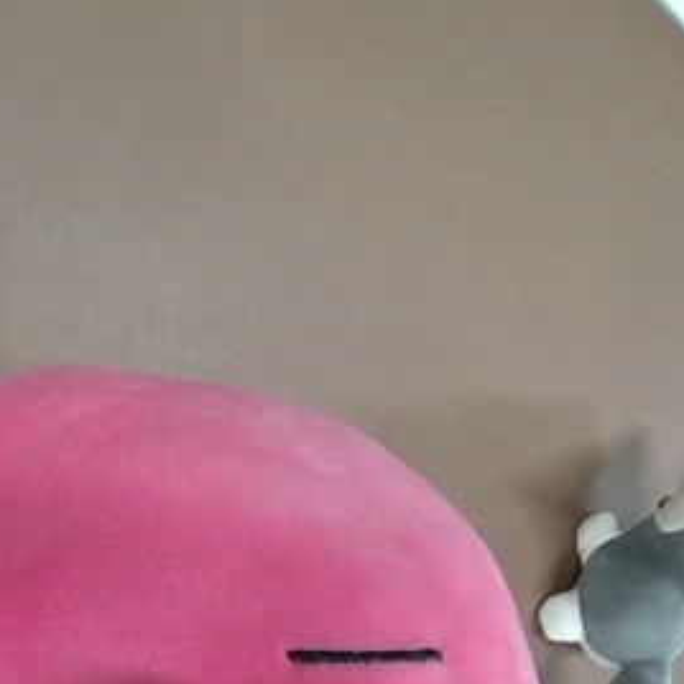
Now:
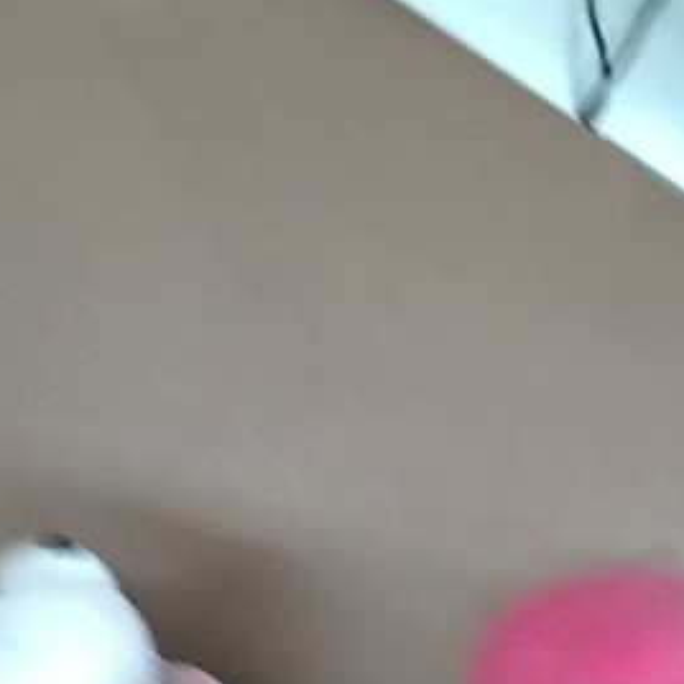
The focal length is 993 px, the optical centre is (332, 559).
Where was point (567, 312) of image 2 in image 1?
[502, 108]
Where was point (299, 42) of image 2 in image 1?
out of view
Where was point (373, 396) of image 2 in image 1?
[268, 174]
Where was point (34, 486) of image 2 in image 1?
out of view
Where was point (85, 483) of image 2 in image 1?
out of view
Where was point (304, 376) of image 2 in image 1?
[185, 134]
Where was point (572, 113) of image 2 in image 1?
out of view
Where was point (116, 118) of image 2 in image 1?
out of view
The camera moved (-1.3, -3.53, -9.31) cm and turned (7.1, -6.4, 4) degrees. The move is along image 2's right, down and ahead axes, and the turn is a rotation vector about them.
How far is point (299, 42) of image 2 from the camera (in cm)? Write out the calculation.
Match in image 1: out of view, so can't triangulate
Estimated depth ≈ 61.3 cm
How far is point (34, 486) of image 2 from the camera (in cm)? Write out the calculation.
Match in image 1: out of view, so can't triangulate
Estimated depth ≈ 55.9 cm
